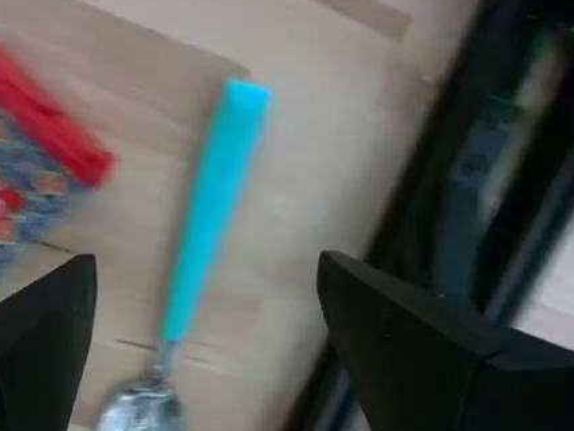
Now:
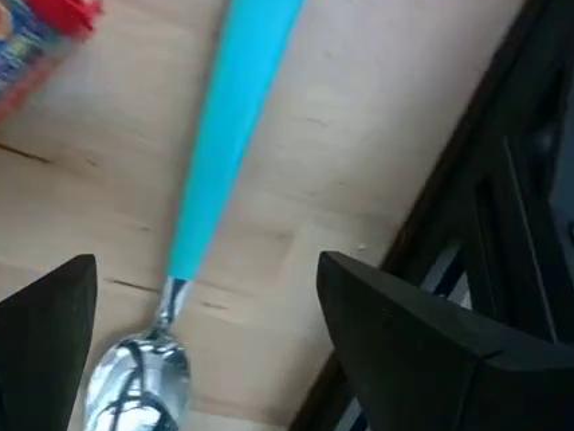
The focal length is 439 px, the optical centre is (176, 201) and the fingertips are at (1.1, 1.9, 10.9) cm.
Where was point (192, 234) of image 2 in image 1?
[181, 303]
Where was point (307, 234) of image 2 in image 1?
[271, 303]
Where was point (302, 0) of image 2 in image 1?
[256, 136]
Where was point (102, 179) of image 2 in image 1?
[113, 263]
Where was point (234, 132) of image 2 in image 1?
[212, 225]
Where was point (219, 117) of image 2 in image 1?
[200, 218]
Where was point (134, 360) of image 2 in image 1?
[135, 404]
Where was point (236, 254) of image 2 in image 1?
[216, 318]
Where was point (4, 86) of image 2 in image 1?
[55, 220]
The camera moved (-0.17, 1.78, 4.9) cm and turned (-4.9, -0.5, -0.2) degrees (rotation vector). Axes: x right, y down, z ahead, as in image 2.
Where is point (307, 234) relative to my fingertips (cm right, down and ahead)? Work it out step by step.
Match in image 1: (271, 303)
Lens distortion: small
Corrected for the turn = (271, 303) rotated by (4.9, 0.5, 0.2) degrees = (273, 265)
Disparity in x = 273 - 307 = -34 px
Pixels from centre = 273 - 176 = 97 px
Depth = (focal length * move right - pixels from centre * move ahead) / disparity = (439 * (-0.17) - 97 * 4.9) / (-34) = (-74.63 - 475.3) / (-34) = -549.93 / (-34) = 16.2 cm
Right of the camera = (x - centre x) * depth / focal length = (307 - 176) * 16.2 / 439 = 4.8 cm
Down from the camera = (y - centre y) * depth / focal length = (234 - 201) * 16.2 / 439 = 1.2 cm
From the fingertips = (right, down, depth) - fingertips = (4.8, 1.2, 16.2) - (1.1, 1.9, 10.9) = (3.7, -0.7, 5.3) cm
If I closed now, would that point be between the fingertips? no
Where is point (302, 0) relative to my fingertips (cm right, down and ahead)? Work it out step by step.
Match in image 1: (256, 136)
Lens distortion: small
Corrected for the turn = (256, 136) rotated by (4.9, 0.5, 0.2) degrees = (262, 97)
Disparity in y = 97 - 0 = 97 px
Pixels from centre = 97 - 201 = -104 px
Depth = (focal length * move down - pixels from centre * move ahead) / disparity = (439 * 1.78 - (-104) * 4.9) / 97 = (781.42 - (-509.6)) / 97 = 1291.02 / 97 = 13.3 cm
Right of the camera = (x - centre x) * depth / focal length = (302 - 176) * 13.3 / 439 = 3.8 cm
Down from the camera = (y - centre y) * depth / focal length = (0 - 201) * 13.3 / 439 = -6.1 cm
From the fingertips = (right, down, depth) - fingertips = (3.8, -6.1, 13.3) - (1.1, 1.9, 10.9) = (2.7, -8.0, 2.4) cm
If I closed now, would that point be between the fingertips? no
